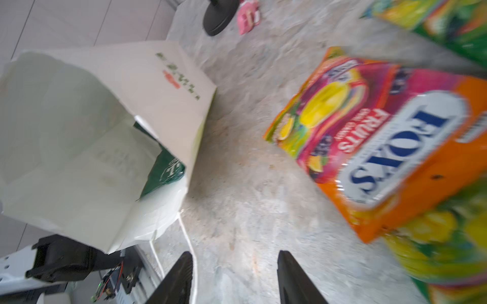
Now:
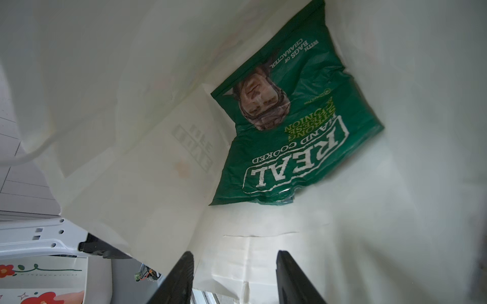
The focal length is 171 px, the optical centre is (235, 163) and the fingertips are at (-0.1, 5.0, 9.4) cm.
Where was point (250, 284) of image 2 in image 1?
[157, 230]
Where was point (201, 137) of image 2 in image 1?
[125, 157]
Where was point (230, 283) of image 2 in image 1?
[145, 236]
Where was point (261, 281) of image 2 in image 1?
[162, 225]
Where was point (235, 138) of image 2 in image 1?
[160, 153]
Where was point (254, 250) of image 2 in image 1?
[161, 212]
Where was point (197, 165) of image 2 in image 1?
[124, 176]
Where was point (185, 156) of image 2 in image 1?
[110, 171]
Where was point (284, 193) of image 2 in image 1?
[181, 173]
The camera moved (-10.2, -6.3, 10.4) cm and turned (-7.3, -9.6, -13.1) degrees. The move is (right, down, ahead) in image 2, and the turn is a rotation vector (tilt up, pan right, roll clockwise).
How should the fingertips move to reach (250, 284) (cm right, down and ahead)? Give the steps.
Match in image 1: (157, 230)
Lens distortion: small
Corrected for the turn = (157, 230) rotated by (7.3, 9.6, 13.1) degrees = (182, 189)
Shift in y = 189 − 284 = -95 px
Pixels from centre = 189 − 163 = 26 px
Depth = (focal length × move down − pixels from centre × move ahead) ÷ shift = (171 × (-6.3) − 26 × 10.4) ÷ (-95) = (-1077.3 − 270.4) ÷ (-95) = -1347.7 ÷ (-95) = 14.2 cm
Right of the camera ≈ 1.3 cm
Down from the camera ≈ 9.4 cm
From the fingertips = (right, down, depth) − fingertips = (1.3, 9.4, 14.2) − (-0.1, 5.0, 9.4) = (1.4, 4.4, 4.8) cm
Is that point where the fingertips would close? no
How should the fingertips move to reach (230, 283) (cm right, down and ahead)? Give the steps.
Match in image 1: (145, 236)
Lens distortion: small
Corrected for the turn = (145, 236) rotated by (7.3, 9.6, 13.1) degrees = (171, 191)
Shift in y = 191 − 283 = -92 px
Pixels from centre = 191 − 163 = 28 px
Depth = (focal length × move down − pixels from centre × move ahead) ÷ shift = (171 × (-6.3) − 28 × 10.4) ÷ (-92) = (-1077.3 − 291.2) ÷ (-92) = -1368.5 ÷ (-92) = 14.9 cm
Right of the camera ≈ -0.4 cm
Down from the camera ≈ 9.8 cm
From the fingertips = (right, down, depth) − fingertips = (-0.4, 9.8, 14.9) − (-0.1, 5.0, 9.4) = (-0.3, 4.8, 5.5) cm
Is that point where the fingertips would close? no
